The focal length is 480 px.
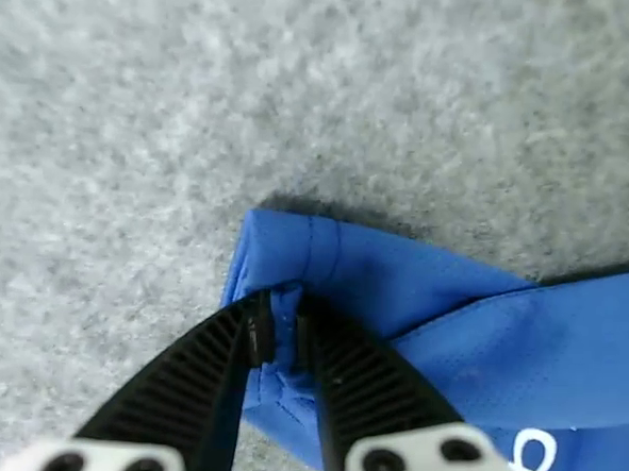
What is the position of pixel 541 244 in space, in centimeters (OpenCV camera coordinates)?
(5.1, 0.2, 11.1)

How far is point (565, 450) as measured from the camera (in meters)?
0.140

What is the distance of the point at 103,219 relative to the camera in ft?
0.357

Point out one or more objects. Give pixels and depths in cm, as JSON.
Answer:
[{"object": "blue shirt", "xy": [483, 335], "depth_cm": 11.4}]

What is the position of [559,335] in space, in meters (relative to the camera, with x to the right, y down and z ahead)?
(0.056, 0.023, 0.114)

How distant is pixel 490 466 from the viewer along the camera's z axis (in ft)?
0.238

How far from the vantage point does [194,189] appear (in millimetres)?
104

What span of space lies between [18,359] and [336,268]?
0.097 meters

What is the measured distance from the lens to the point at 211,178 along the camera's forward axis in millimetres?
102

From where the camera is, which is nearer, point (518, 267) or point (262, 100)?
point (262, 100)

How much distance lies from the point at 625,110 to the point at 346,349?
71 mm

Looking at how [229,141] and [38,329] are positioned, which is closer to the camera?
[229,141]

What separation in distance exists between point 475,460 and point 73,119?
0.094m

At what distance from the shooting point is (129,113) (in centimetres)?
9.4

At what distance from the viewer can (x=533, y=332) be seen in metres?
0.114

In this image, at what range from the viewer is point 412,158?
99 mm

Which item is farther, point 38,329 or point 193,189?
point 38,329

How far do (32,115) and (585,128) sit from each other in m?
0.109
